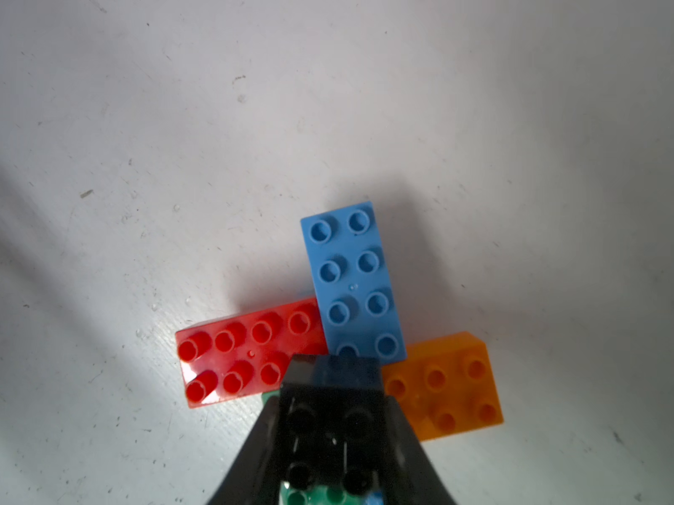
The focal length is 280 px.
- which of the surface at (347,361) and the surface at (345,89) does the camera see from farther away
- the surface at (345,89)
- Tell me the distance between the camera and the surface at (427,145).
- approx. 15.6 cm
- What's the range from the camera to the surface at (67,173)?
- approx. 16.3 cm
